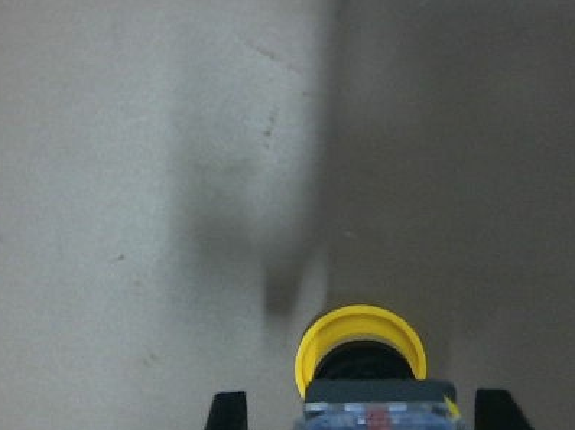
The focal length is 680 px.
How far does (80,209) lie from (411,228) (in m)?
0.099

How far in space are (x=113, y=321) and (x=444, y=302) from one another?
0.333 feet

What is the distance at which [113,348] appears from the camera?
0.702ft

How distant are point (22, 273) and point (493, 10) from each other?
158 millimetres

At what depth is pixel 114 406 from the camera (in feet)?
0.718

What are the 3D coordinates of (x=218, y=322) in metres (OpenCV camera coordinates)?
(-0.021, 0.033, 0.211)

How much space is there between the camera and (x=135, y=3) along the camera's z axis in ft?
0.616

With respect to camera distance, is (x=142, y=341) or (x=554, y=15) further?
(x=142, y=341)

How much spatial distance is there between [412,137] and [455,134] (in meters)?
0.013

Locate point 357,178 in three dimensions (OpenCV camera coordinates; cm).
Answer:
(2.1, -1.1, 19.8)

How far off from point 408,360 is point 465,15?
0.102 metres

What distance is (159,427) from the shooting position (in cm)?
22.0

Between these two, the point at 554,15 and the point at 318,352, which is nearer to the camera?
the point at 554,15

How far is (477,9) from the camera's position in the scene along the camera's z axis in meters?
0.184

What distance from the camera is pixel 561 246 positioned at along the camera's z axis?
19.9cm

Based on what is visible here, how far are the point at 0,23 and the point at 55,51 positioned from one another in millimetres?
17

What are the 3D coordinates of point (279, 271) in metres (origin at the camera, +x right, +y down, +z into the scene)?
(-0.002, 0.017, 0.206)

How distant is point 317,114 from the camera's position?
0.193 metres

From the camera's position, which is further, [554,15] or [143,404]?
[143,404]

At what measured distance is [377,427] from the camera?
0.451 ft

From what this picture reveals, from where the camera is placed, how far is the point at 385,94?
0.627 feet
